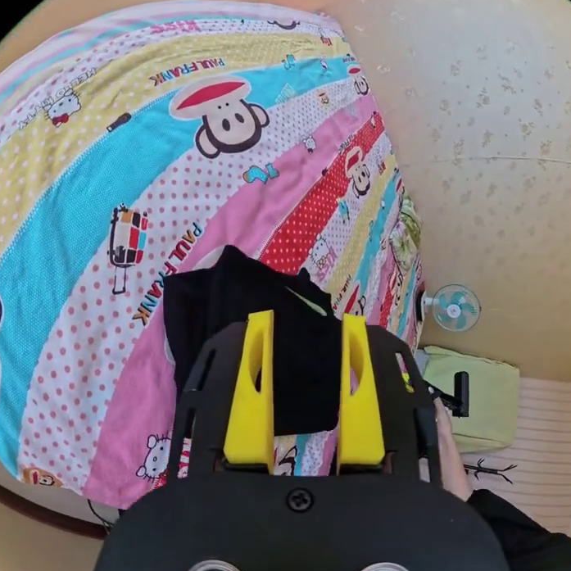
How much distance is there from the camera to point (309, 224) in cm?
59.5

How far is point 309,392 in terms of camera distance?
0.539 meters

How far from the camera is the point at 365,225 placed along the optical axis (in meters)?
0.869

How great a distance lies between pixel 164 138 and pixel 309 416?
2.248 ft

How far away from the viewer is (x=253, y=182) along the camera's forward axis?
46.1cm

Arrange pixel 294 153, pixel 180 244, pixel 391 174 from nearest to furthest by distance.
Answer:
pixel 180 244 < pixel 294 153 < pixel 391 174

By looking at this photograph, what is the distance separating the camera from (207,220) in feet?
1.301

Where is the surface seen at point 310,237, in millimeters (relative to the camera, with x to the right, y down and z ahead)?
(62, -124, 598)

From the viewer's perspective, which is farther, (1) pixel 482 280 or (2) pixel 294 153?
(1) pixel 482 280

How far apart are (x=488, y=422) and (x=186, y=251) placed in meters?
3.041

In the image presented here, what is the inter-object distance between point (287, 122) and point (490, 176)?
1.248m

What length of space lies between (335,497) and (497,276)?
6.776 ft

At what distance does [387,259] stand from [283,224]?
0.763m

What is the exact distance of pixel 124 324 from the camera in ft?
0.940

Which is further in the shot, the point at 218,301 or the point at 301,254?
the point at 301,254

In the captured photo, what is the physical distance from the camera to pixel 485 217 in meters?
1.121

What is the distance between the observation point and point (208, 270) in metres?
0.386

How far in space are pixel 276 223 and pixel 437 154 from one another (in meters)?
1.216

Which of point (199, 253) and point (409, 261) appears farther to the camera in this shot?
point (409, 261)

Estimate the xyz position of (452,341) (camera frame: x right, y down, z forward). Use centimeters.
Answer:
(191.1, 58.6, 215.2)

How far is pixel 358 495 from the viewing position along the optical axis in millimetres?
40

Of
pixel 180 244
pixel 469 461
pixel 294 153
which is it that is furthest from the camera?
pixel 469 461

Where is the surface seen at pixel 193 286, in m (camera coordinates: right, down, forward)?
(-0.143, -0.001, 0.348)
